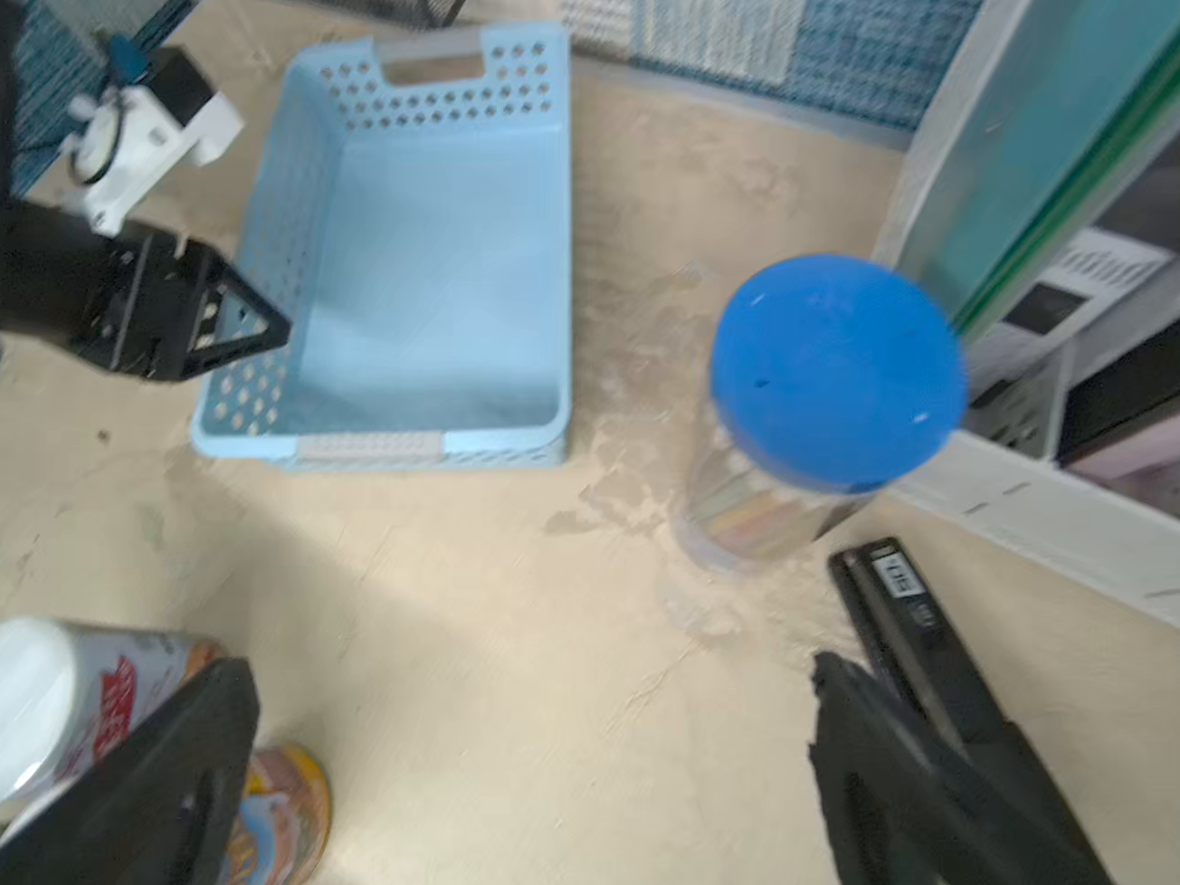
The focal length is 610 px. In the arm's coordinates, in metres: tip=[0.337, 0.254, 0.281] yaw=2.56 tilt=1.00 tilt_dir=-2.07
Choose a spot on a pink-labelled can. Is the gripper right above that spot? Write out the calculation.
Pink-labelled can: at (47, 688)
Spot straight below the gripper: (594, 727)
Offset right in the image ~ -0.222 m
Offset up in the image ~ 0.011 m
Image right, in the arm's axes = (cos(yaw), sin(yaw)) = (cos(2.56), sin(2.56)) = (-0.836, 0.549)
Image up, in the arm's axes = (-sin(yaw), cos(yaw)) = (-0.549, -0.836)
Move = offset right * image right + offset up * image up = -0.222 * (-0.836, 0.549) + 0.011 * (-0.549, -0.836) = (0.180, -0.131) m
Goal = tip + move = (0.337, 0.254) + (0.180, -0.131) = (0.517, 0.123) m
Length of the move = sqrt(0.180**2 + (-0.131)**2) = 0.223 m
Lined up (within 0.02 m)? 0.223 >= 0.02, so no
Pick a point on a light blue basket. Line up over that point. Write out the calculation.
Light blue basket: at (404, 242)
Spot straight below the gripper: (594, 727)
Offset right in the image ~ -0.134 m
Offset up in the image ~ 0.308 m
Image right, in the arm's axes = (cos(yaw), sin(yaw)) = (cos(2.56), sin(2.56)) = (-0.836, 0.549)
Image up, in the arm's axes = (-sin(yaw), cos(yaw)) = (-0.549, -0.836)
Move = offset right * image right + offset up * image up = -0.134 * (-0.836, 0.549) + 0.308 * (-0.549, -0.836) = (-0.057, -0.331) m
Goal = tip + move = (0.337, 0.254) + (-0.057, -0.331) = (0.280, -0.077) m
Length of the move = sqrt((-0.057)**2 + (-0.331)**2) = 0.336 m
Lined up to begin with (within 0.02 m)? 0.336 >= 0.02, so no
